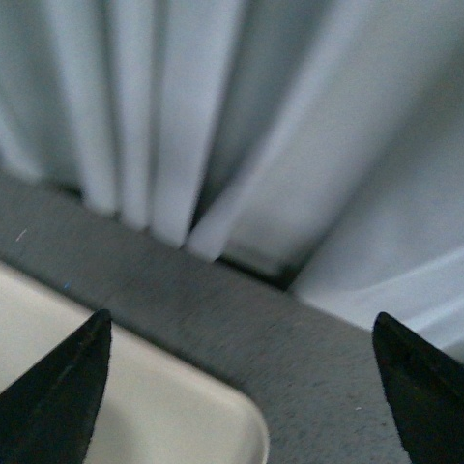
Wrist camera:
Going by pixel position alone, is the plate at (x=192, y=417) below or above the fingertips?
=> below
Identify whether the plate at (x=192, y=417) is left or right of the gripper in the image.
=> left
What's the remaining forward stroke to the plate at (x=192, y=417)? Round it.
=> approx. 9 centimeters
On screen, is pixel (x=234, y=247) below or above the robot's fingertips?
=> above
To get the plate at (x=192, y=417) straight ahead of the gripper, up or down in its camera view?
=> down
